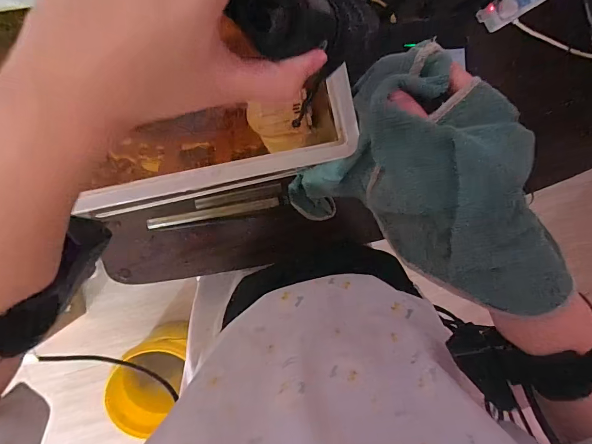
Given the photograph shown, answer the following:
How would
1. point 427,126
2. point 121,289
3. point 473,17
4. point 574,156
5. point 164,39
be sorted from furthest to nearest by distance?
1. point 121,289
2. point 574,156
3. point 473,17
4. point 427,126
5. point 164,39

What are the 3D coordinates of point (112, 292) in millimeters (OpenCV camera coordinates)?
(-598, 228, 1254)

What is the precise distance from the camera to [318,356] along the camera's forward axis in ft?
1.02

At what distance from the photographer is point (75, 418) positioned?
1191 millimetres

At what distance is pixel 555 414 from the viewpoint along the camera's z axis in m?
0.28

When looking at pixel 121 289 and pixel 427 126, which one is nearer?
pixel 427 126

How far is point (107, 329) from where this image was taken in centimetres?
125.5

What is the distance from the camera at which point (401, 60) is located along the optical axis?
0.23 meters

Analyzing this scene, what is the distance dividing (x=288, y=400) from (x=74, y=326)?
1.19 m

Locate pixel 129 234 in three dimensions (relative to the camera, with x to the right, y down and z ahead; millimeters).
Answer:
(-281, 19, 641)

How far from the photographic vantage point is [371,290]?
0.38m

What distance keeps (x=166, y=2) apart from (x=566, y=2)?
2.902 ft

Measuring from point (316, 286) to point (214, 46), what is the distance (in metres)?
0.27

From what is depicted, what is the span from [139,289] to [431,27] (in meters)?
1.17

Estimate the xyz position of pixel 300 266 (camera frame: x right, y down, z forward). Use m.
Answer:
(0.010, 0.078, 0.656)

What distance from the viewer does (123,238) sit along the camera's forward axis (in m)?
0.64

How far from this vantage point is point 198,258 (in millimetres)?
661

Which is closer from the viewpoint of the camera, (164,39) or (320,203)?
(164,39)

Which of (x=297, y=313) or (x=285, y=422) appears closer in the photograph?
(x=285, y=422)

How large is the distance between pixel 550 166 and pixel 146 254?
0.89m

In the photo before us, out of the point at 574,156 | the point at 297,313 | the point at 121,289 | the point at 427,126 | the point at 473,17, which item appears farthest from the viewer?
the point at 121,289

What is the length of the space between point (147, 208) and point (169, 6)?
533 millimetres

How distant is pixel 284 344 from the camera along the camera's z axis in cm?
32.1
